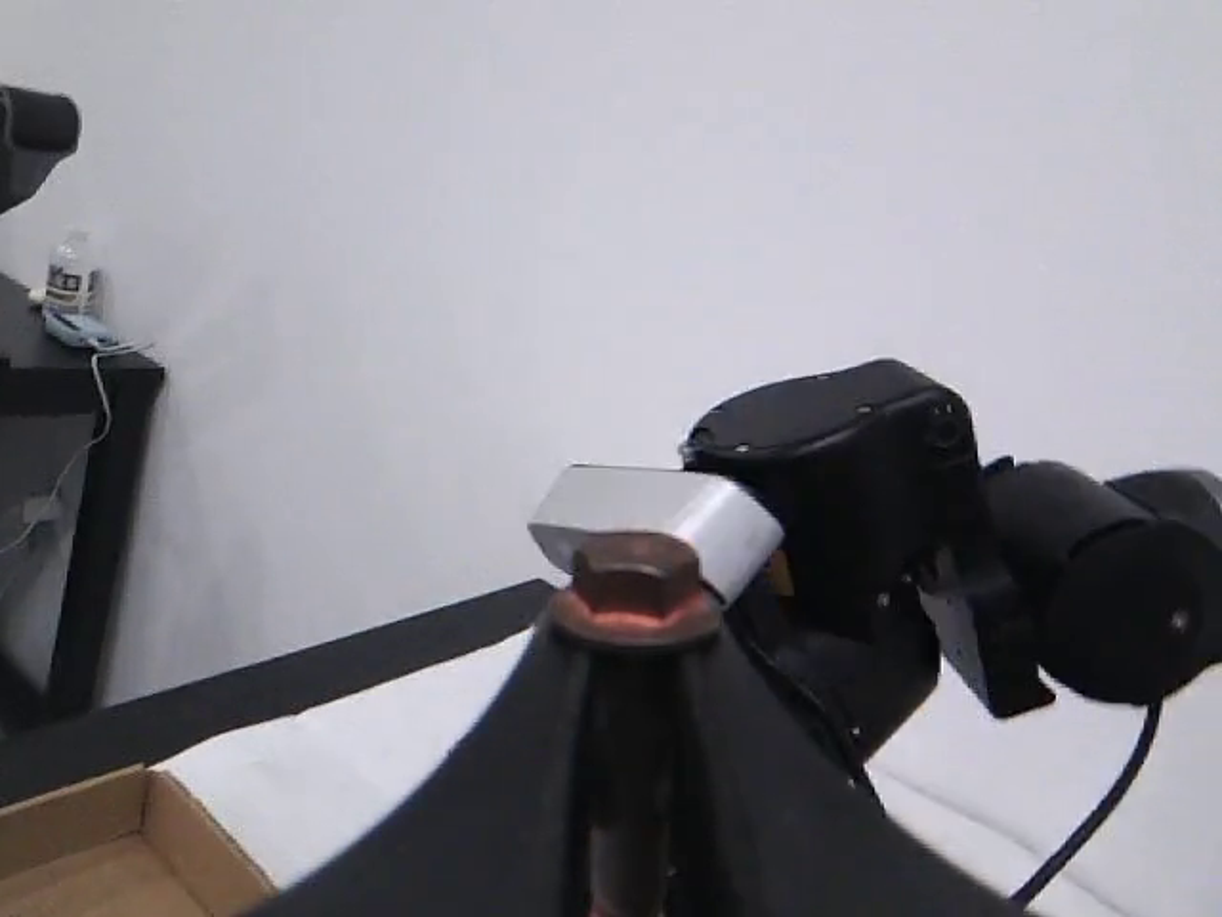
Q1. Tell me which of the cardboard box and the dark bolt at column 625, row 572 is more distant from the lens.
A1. the cardboard box

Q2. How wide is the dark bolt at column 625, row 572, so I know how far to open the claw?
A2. 1.4 cm

